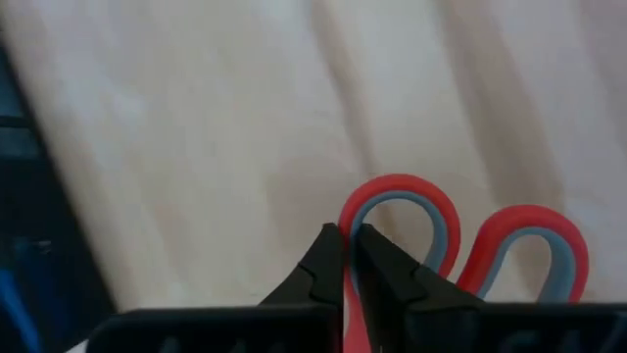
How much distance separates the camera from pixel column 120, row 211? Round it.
17 cm
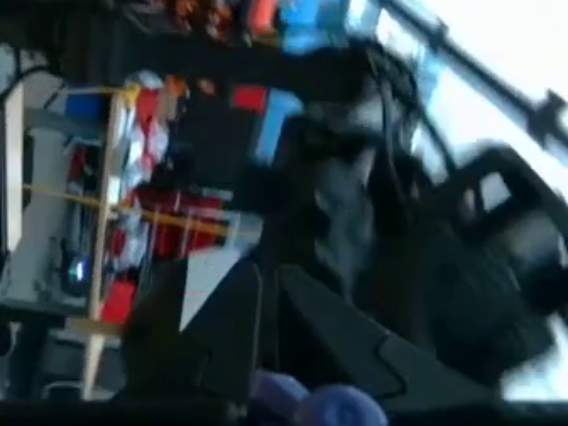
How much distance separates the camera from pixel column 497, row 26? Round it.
345 cm
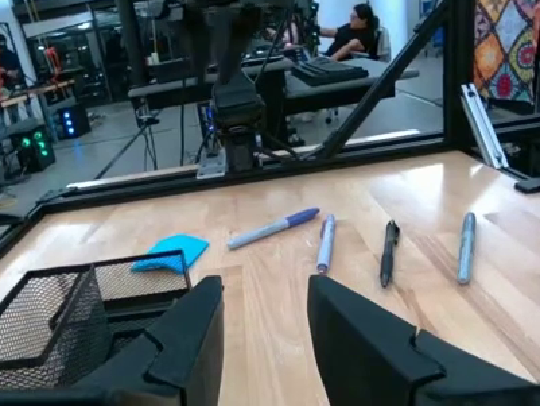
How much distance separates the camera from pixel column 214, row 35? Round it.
51 cm
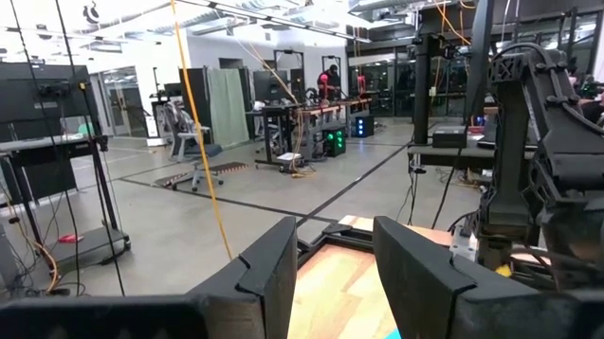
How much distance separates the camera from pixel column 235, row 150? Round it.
573 cm
